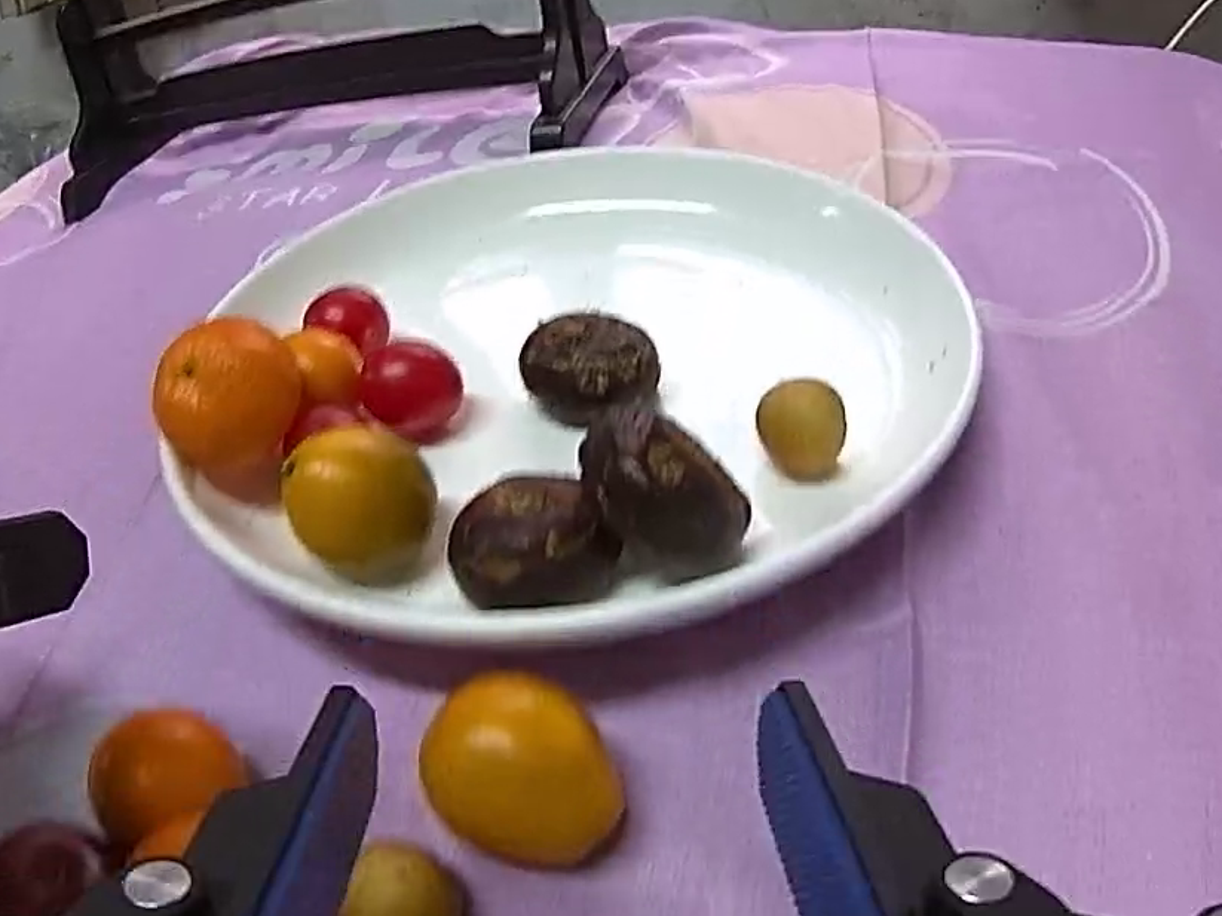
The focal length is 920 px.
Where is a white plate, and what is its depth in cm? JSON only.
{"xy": [762, 272], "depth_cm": 32.9}
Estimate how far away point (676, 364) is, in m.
0.297
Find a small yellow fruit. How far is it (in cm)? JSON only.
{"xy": [400, 909], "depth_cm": 15.4}
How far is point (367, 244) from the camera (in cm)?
35.6
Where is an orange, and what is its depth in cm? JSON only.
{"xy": [226, 394], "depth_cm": 23.5}
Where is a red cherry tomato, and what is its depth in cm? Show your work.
Position in the image: (407, 380)
Opposite edges: (365, 359), (457, 414)
Span in pixels = √((457 - 365)² + (414 - 359)²) = 107 px
Real span ≈ 3.3 cm
Depth = focal length × real span / span in pixels = 920 × 3.3 / 107 = 28.4 cm
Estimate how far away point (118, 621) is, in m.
0.248
